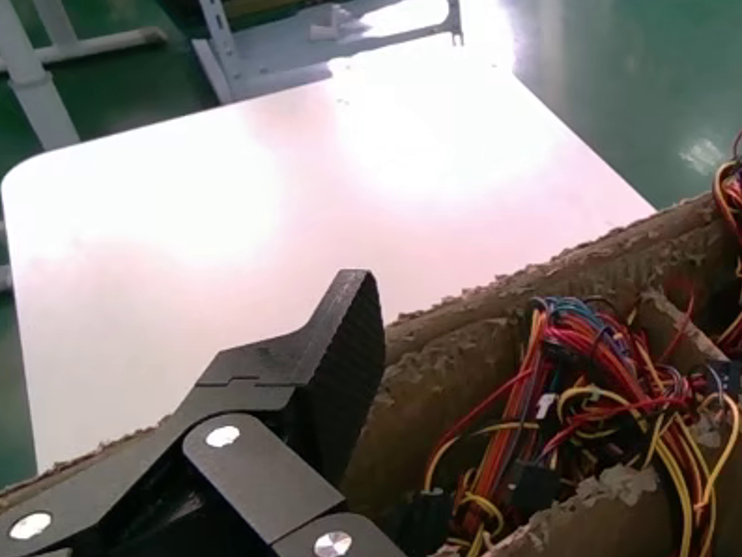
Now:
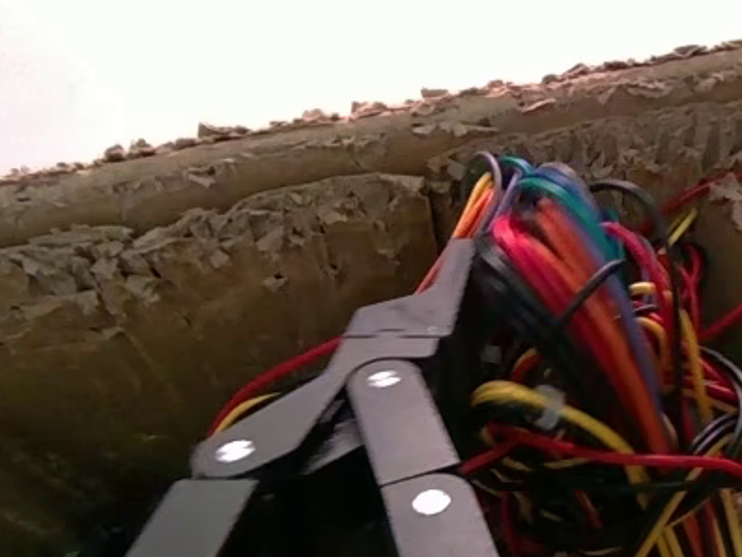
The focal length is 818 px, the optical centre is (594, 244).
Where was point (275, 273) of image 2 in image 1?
[439, 383]
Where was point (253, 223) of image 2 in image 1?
[430, 357]
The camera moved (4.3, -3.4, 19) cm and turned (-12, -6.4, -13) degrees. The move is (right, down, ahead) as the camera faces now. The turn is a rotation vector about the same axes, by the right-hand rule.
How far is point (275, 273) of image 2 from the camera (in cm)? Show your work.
In image 1: (439, 383)
Lens distortion: small
With the camera's turn undone = (439, 383) rotated by (12, 6.4, 13) degrees = (525, 184)
Shift in x = 525 − 275 = 250 px
Pixels from centre = 525 − 594 = -69 px
Depth = (focal length × move right − pixels from centre × move ahead) ÷ shift = (818 × 4.3 − (-69) × 19) ÷ 250 = (3517.4 − (-1311)) ÷ 250 = 4828.4 ÷ 250 = 19.3 cm
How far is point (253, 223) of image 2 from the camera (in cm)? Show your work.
In image 1: (430, 357)
Lens distortion: small
With the camera's turn undone = (430, 357) rotated by (12, 6.4, 13) degrees = (522, 157)
Shift in x = 522 − 253 = 269 px
Pixels from centre = 522 − 594 = -72 px
Depth = (focal length × move right − pixels from centre × move ahead) ÷ shift = (818 × 4.3 − (-72) × 19) ÷ 269 = (3517.4 − (-1368)) ÷ 269 = 4885.4 ÷ 269 = 18.2 cm
